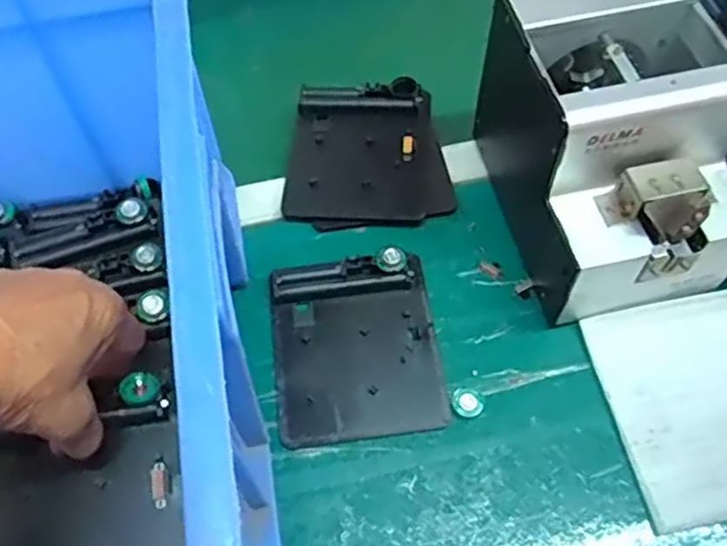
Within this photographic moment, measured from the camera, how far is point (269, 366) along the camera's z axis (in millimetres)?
469

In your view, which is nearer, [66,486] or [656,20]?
[66,486]

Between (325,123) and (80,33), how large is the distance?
207 mm

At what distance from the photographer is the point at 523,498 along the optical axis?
16.82 inches

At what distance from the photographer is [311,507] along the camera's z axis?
0.42 meters

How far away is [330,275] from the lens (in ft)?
1.62

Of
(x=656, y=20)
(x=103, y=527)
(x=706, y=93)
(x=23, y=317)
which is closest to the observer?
(x=23, y=317)

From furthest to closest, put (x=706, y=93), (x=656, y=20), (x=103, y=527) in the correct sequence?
1. (x=656, y=20)
2. (x=706, y=93)
3. (x=103, y=527)

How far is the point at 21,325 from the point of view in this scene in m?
0.31

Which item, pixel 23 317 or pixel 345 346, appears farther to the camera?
pixel 345 346

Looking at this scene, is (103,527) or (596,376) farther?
(596,376)

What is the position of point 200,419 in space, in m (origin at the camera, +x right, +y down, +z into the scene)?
(-0.059, 0.053, 0.248)

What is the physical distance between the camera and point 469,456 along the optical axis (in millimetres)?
439

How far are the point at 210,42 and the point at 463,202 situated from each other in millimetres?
331

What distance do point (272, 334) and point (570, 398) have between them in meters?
0.21

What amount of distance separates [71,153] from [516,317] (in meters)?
0.34

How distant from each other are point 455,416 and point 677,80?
24.6cm

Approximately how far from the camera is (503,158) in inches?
20.94

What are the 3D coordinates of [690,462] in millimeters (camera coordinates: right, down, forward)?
(206, 120, 431)

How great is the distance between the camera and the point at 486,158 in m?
0.55

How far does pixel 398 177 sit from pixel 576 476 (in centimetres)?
25.3

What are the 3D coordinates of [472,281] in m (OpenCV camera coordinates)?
(0.080, 0.006, 0.500)

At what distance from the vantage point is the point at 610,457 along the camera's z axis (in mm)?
437
